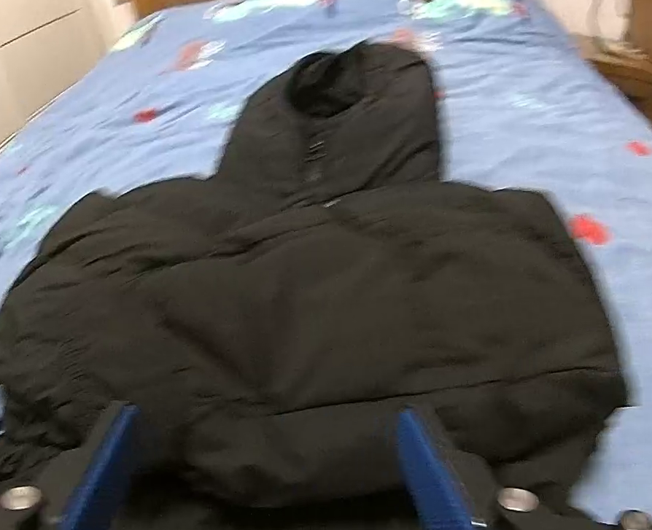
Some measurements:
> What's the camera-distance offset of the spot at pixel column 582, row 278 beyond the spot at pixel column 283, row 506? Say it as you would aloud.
nine centimetres
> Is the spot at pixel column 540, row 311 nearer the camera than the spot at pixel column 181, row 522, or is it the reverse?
the spot at pixel column 181, row 522
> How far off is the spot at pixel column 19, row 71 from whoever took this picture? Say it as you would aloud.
one hundred twenty centimetres
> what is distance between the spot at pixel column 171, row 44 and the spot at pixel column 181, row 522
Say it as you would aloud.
one hundred twenty-two centimetres
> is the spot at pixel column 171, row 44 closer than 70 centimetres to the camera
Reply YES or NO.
NO
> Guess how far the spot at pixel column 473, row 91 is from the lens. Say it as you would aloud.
seventy-four centimetres
